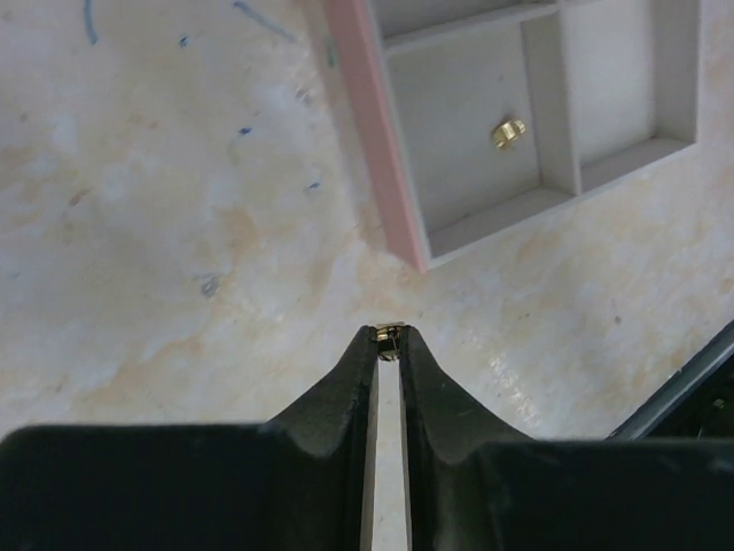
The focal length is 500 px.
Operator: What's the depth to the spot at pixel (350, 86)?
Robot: 19.3 cm.
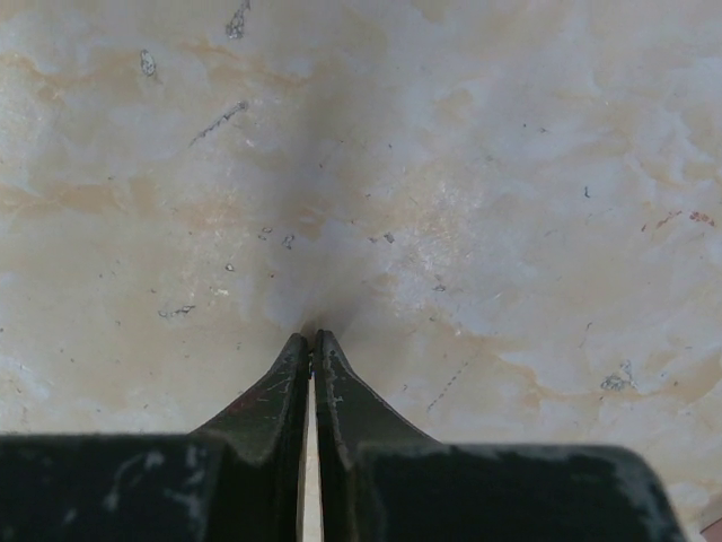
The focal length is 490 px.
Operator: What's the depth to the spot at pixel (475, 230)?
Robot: 14.1 cm.
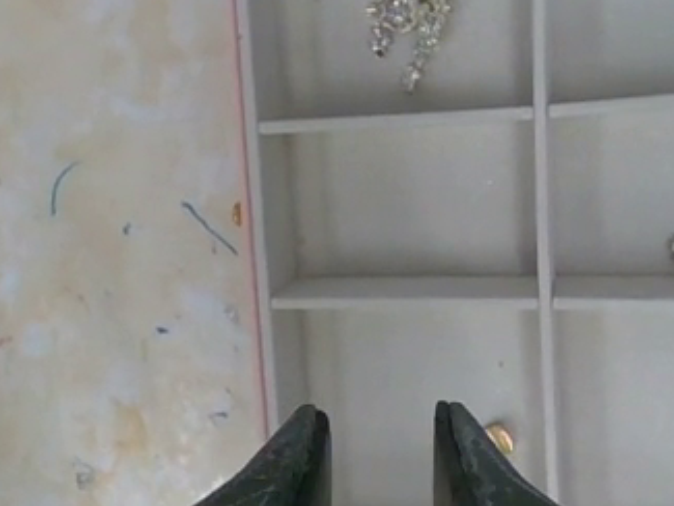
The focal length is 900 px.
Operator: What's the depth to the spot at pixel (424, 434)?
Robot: 28.2 cm.
